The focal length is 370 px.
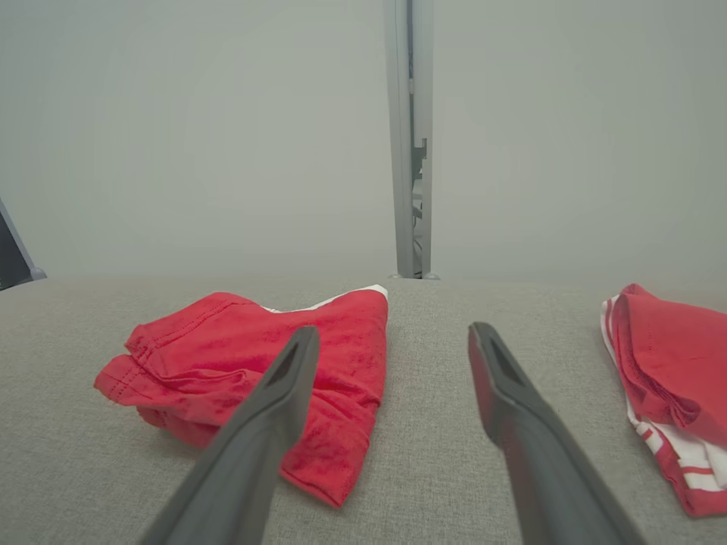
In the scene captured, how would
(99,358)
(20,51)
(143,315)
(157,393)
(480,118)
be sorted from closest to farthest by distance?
(157,393), (99,358), (143,315), (480,118), (20,51)

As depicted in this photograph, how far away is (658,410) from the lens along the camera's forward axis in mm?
210

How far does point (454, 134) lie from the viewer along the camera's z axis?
65.3cm

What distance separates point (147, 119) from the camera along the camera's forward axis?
0.766 m

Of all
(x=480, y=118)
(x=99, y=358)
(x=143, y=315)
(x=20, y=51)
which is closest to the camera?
(x=99, y=358)

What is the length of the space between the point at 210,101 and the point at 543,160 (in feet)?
1.981

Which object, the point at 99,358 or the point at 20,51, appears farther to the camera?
the point at 20,51

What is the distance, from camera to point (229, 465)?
0.215 feet

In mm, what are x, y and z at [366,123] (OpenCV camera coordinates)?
(5, -260, 678)

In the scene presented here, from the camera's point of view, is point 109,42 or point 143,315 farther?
point 109,42

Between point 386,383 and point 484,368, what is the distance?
198 millimetres

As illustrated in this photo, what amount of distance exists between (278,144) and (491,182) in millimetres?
398

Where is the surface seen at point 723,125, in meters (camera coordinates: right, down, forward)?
(0.553, -0.229, 0.540)

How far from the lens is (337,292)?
1.450ft

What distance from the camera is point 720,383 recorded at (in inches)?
8.51

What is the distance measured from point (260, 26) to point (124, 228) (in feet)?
1.751

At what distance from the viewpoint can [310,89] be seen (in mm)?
680

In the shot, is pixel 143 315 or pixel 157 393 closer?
pixel 157 393

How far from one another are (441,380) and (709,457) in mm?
162

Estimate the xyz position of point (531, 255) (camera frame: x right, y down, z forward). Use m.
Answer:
(0.318, -0.032, 0.692)

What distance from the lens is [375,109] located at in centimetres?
66.7

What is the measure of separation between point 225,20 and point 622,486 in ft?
2.673

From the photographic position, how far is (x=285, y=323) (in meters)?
0.263
